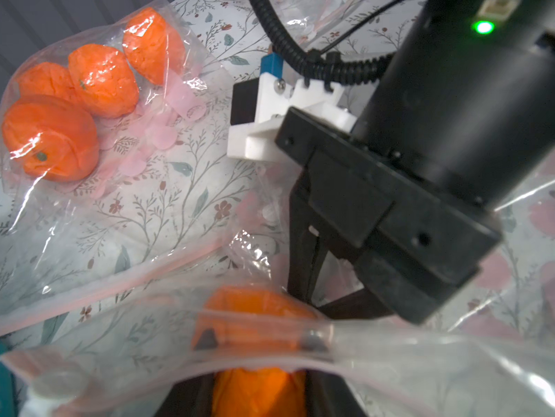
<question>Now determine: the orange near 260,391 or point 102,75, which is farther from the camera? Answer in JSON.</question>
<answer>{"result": "point 102,75"}</answer>
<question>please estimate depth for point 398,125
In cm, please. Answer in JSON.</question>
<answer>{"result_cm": 7.7}</answer>
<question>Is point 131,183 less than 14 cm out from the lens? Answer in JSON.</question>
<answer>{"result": false}</answer>
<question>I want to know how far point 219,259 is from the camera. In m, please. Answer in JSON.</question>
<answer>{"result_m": 0.173}</answer>
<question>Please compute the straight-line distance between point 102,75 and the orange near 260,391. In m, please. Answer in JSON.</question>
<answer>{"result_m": 0.285}</answer>
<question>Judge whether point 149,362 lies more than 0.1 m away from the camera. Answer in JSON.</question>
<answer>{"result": true}</answer>
